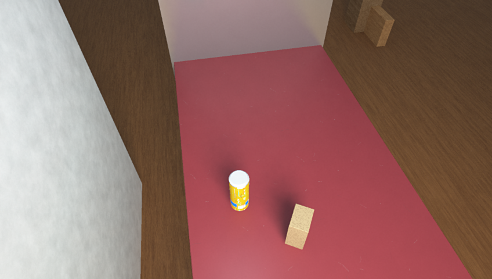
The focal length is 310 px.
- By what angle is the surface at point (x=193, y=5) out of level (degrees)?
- 90°
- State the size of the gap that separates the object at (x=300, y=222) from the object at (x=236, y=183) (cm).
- 13.1 centimeters
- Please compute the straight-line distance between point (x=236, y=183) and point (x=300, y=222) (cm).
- 18.6 centimeters
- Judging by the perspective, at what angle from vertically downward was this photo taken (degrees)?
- 41°
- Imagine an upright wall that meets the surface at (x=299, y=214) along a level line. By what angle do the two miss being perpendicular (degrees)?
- 0°
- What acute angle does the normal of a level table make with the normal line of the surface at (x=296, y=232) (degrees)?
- 90°
